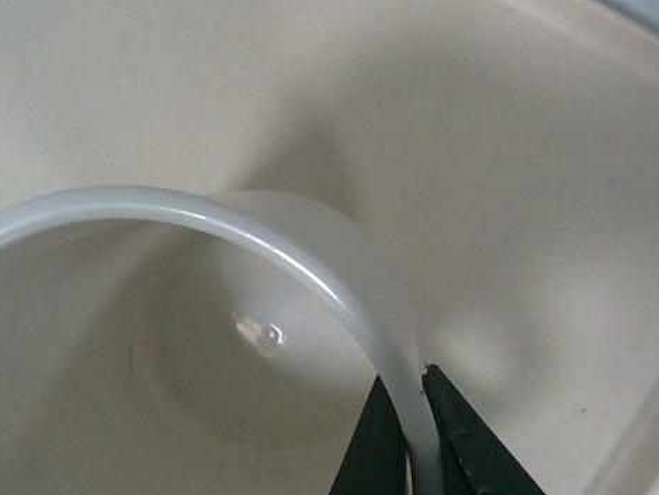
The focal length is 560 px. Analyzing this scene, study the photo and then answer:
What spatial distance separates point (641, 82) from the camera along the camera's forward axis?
179 millimetres

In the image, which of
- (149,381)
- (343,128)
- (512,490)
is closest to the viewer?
(512,490)

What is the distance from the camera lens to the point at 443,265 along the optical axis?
0.192 metres

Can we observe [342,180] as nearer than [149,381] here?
No

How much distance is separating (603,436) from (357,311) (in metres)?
0.159

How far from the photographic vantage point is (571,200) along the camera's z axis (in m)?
0.186

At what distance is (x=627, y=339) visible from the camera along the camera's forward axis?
7.41 inches

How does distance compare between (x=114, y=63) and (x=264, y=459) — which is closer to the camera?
(x=264, y=459)

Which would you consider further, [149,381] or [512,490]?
[149,381]

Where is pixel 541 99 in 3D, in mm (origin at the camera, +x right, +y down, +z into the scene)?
(70, -49, 183)

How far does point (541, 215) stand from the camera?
7.36 inches

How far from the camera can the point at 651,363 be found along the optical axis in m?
0.188

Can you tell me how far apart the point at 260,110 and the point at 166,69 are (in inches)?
1.41

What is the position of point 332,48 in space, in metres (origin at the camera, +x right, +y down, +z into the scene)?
(0.001, -0.067, 0.188)

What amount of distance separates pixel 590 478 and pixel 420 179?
4.78 inches

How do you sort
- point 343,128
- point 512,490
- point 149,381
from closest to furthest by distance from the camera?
point 512,490, point 149,381, point 343,128

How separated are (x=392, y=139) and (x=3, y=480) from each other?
0.143 meters

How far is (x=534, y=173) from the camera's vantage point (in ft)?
0.610

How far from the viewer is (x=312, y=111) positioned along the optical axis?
191mm

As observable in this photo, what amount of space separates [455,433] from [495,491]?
11mm

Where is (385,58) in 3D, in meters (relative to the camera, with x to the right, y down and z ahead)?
(0.019, -0.063, 0.187)

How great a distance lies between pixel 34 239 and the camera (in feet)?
0.281

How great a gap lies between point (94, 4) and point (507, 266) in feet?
0.553
